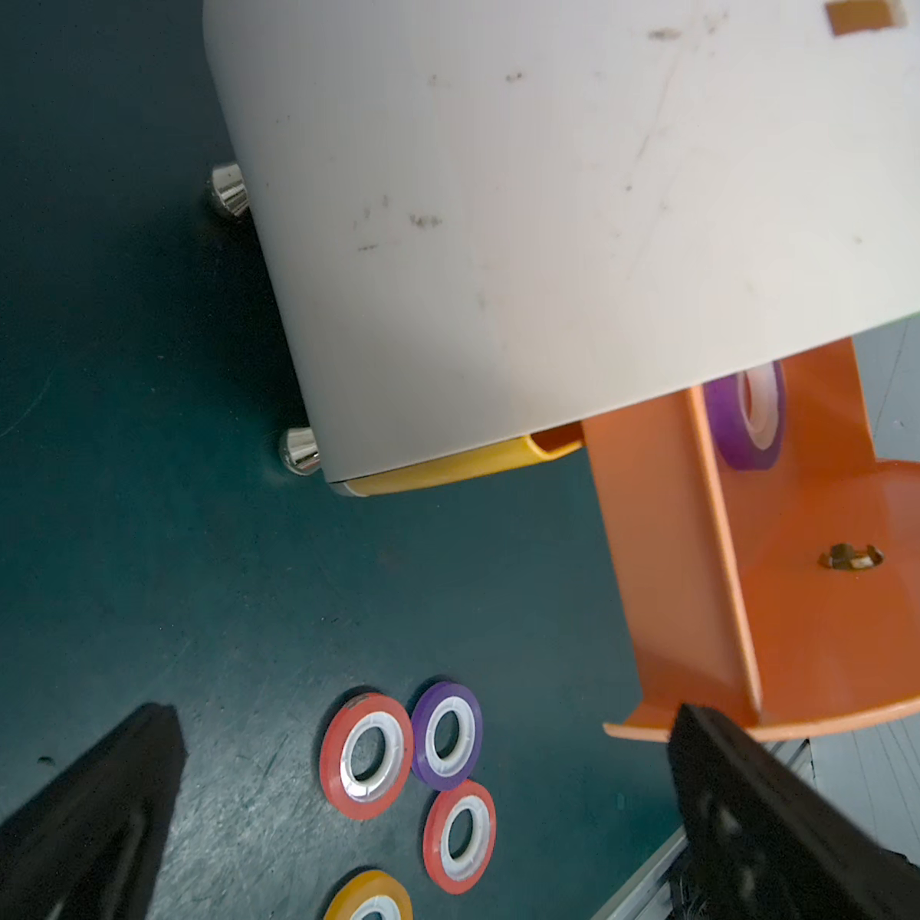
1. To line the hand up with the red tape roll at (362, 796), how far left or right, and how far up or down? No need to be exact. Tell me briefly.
Move 34 mm to the left and 177 mm down.
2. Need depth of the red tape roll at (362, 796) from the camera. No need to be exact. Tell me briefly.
Approximately 260 mm.
